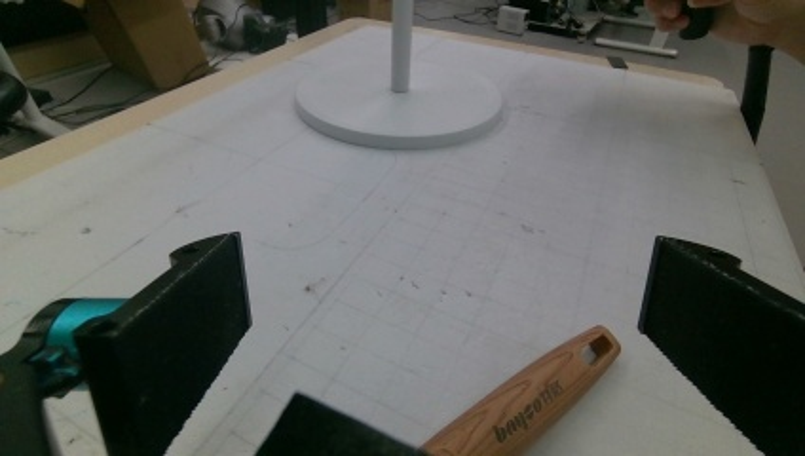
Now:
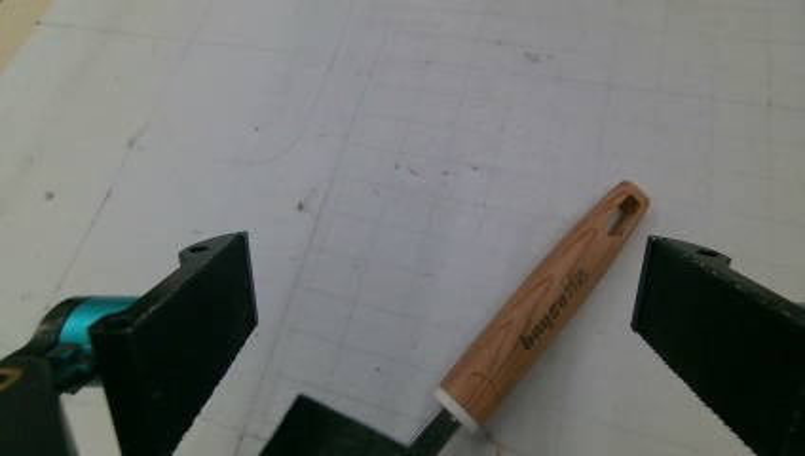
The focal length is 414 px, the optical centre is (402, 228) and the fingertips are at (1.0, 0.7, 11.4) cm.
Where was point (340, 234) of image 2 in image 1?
[337, 318]
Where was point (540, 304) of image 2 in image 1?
[516, 401]
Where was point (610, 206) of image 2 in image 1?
[586, 339]
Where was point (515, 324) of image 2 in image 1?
[490, 414]
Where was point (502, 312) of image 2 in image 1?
[478, 404]
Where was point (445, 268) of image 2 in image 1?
[427, 368]
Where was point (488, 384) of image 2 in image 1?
out of view
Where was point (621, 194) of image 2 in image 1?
[596, 333]
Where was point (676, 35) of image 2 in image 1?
[641, 239]
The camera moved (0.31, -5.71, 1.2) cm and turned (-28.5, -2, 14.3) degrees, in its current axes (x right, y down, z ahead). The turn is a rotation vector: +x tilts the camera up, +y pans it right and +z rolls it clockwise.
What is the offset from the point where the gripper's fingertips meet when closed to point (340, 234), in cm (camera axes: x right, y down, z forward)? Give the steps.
Same point in image 1: (337, 318)
Lens distortion: small
Without the rotation = (337, 318) rotated by (28.5, 2, -14.3) degrees = (350, 122)
Disparity in y = 122 - 234 = -112 px
Pixels from centre = 122 - 228 = -106 px
Depth = (focal length * move down - pixels from centre * move ahead) / disparity = (414 * (-5.71) - (-106) * 1.2) / (-112) = (-2363.94 - (-127.2)) / (-112) = -2236.74 / (-112) = 20.0 cm
Right of the camera = (x - centre x) * depth / focal length = (340 - 402) * 20.0 / 414 = -3.0 cm
Down from the camera = (y - centre y) * depth / focal length = (234 - 228) * 20.0 / 414 = 0.3 cm
Offset = (right, down, depth) - fingertips = (-3.0, 0.3, 20.0) - (1.0, 0.7, 11.4) = (-4.0, -0.4, 8.6) cm
Is that point where the fingertips would close? no
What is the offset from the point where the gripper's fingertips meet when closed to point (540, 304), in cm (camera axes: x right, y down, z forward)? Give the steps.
Same point in image 1: (516, 401)
Lens distortion: small
Without the rotation = (516, 401) rotated by (28.5, 2, -14.3) degrees = (537, 155)
Disparity in y = 155 - 304 = -149 px
Pixels from centre = 155 - 228 = -73 px
Depth = (focal length * move down - pixels from centre * move ahead) / disparity = (414 * (-5.71) - (-73) * 1.2) / (-149) = (-2363.94 - (-87.6)) / (-149) = -2276.34 / (-149) = 15.3 cm
Right of the camera = (x - centre x) * depth / focal length = (540 - 402) * 15.3 / 414 = 5.1 cm
Down from the camera = (y - centre y) * depth / focal length = (304 - 228) * 15.3 / 414 = 2.8 cm
Offset = (right, down, depth) - fingertips = (5.1, 2.8, 15.3) - (1.0, 0.7, 11.4) = (4.1, 2.1, 3.9) cm
Is that point where the fingertips would close? no
